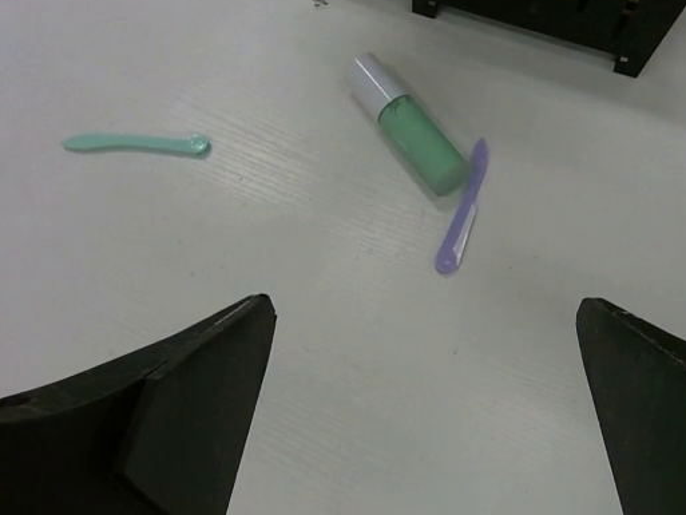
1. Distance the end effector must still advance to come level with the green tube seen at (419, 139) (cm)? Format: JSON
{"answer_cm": 20.1}
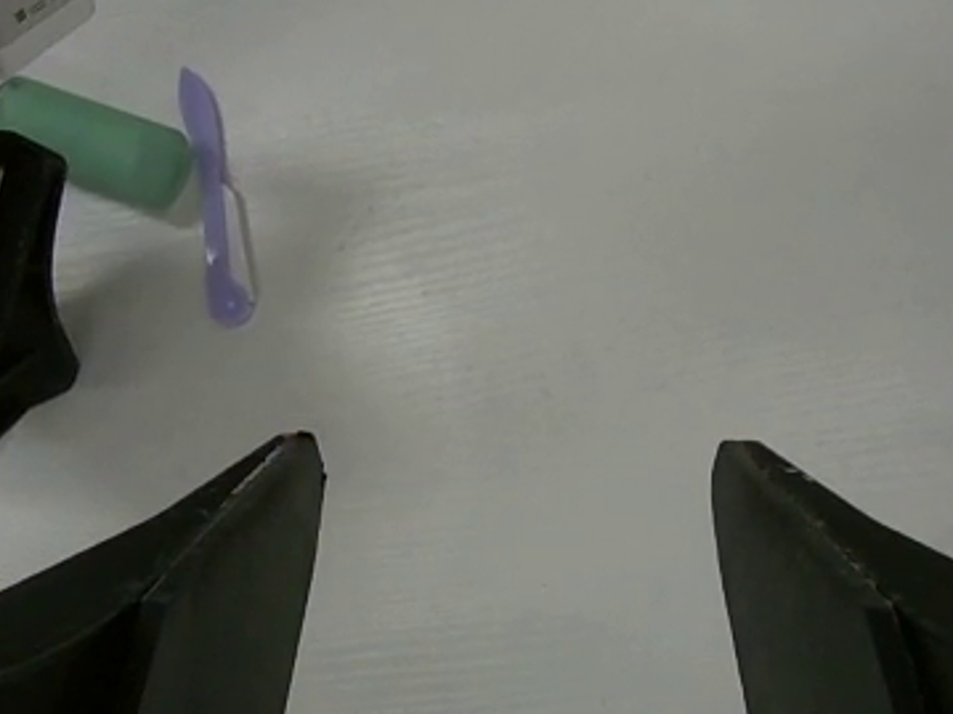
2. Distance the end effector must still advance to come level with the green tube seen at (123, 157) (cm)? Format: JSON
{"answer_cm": 20.2}
